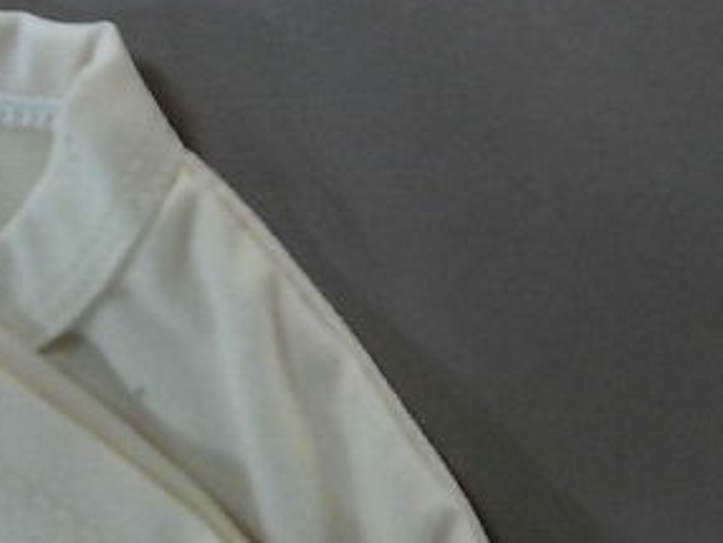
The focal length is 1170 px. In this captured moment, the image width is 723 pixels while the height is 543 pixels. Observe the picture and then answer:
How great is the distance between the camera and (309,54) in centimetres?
16.6

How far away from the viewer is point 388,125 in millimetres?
165

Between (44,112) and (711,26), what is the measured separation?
0.315 feet

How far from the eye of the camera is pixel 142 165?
0.16m

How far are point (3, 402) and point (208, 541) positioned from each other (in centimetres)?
3.7

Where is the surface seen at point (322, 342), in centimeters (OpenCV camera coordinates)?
(-0.5, 1.0, 16.4)

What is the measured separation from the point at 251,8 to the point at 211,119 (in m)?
0.02

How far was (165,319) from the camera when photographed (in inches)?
6.59

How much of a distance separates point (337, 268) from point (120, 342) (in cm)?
3.3

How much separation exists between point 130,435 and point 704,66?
95 mm

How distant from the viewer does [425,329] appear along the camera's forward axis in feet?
0.55

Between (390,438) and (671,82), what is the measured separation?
0.202 feet

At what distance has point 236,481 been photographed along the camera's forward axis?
16.7cm

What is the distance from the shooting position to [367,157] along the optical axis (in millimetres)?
166

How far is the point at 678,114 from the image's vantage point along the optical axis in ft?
0.51

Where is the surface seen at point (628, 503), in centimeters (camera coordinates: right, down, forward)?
(3.6, 3.2, 16.3)

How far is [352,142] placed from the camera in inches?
6.54

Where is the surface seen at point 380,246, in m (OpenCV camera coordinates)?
(0.003, -0.004, 0.167)
